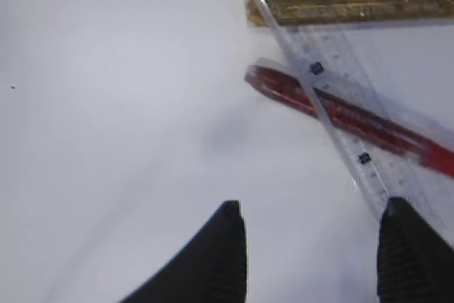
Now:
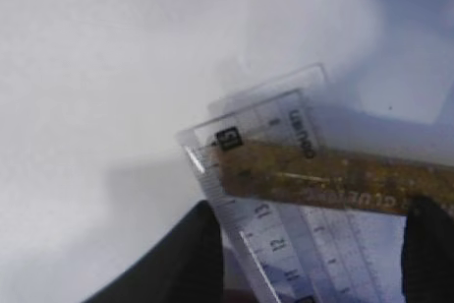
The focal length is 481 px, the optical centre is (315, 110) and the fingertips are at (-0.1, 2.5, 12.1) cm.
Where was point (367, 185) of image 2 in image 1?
[329, 4]
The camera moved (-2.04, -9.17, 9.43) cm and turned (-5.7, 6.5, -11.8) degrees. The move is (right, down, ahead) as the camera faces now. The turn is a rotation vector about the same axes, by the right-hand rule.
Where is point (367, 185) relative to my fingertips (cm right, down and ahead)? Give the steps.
Same point in image 1: (329, 4)
Lens distortion: small
Without the rotation = (329, 4) rotated by (5.7, -6.5, 11.8) degrees = (301, -48)
Shift in y = -48 - 185 = -233 px
Pixels from centre = -48 - 110 = -158 px
Depth = (focal length · move down - pixels from centre · move ahead) / shift = (481 · (-9.17) - (-158) · 9.43) / (-233) = (-4410.77 - (-1489.94)) / (-233) = -2920.83 / (-233) = 12.5 cm
Right of the camera = (x - centre x) · depth / focal length = (367 - 315) · 12.5 / 481 = 1.4 cm
Down from the camera = (y - centre y) · depth / focal length = (185 - 110) · 12.5 / 481 = 1.9 cm
From the fingertips = (right, down, depth) - fingertips = (1.4, 1.9, 12.5) - (-0.1, 2.5, 12.1) = (1.5, -0.6, 0.4) cm
If I closed now, would that point be between the fingertips? maybe
